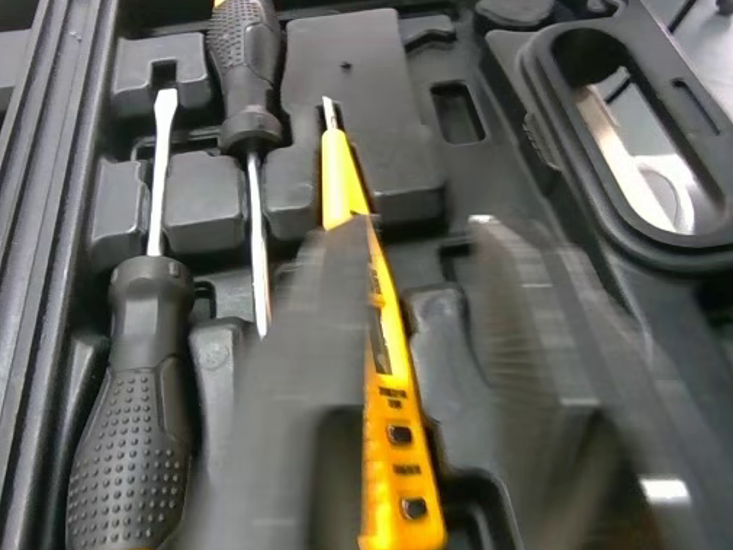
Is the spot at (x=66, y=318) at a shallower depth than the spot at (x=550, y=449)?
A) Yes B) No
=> B
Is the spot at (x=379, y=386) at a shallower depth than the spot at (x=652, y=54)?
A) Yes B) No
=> A
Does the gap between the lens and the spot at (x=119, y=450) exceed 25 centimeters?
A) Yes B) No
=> B
